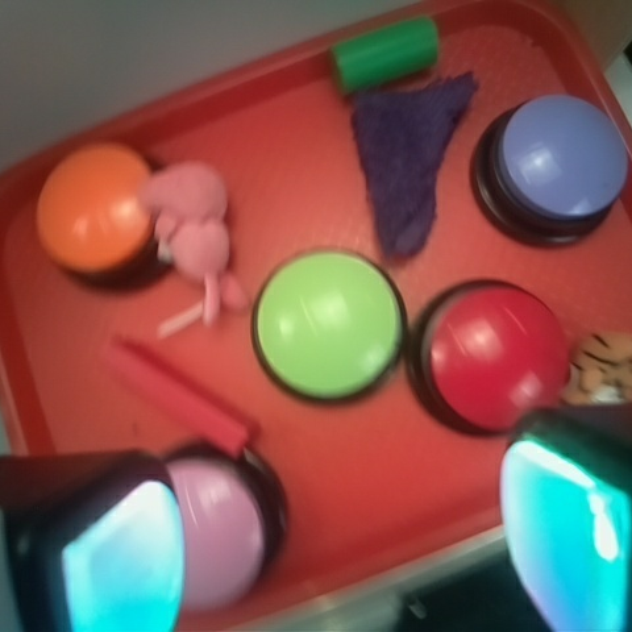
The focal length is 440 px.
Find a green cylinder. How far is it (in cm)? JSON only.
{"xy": [385, 52], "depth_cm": 24.9}
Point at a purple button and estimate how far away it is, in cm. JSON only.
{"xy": [557, 159], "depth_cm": 22.9}
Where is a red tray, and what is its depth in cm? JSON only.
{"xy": [304, 157], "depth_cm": 27.0}
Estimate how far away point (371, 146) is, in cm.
25.5
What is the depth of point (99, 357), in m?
0.260
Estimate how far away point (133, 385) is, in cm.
23.6
